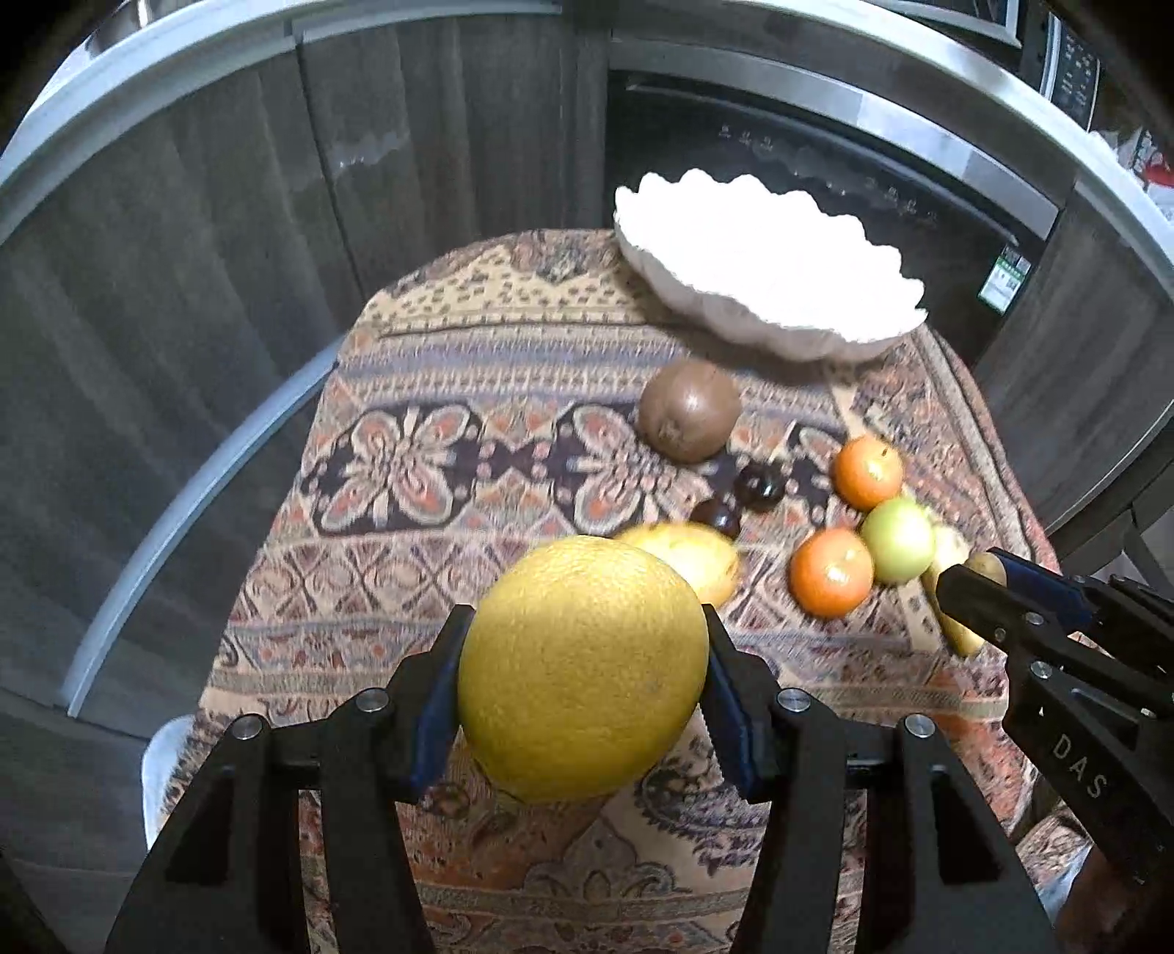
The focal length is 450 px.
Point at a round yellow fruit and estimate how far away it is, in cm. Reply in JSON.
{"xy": [585, 657], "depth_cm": 7.9}
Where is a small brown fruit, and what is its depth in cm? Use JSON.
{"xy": [690, 405], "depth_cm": 23.4}
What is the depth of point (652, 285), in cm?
30.1
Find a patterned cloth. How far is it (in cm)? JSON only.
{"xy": [470, 435], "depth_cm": 27.3}
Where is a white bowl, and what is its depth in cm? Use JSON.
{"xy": [792, 279], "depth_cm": 36.6}
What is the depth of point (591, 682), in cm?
7.7
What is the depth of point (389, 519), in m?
0.239
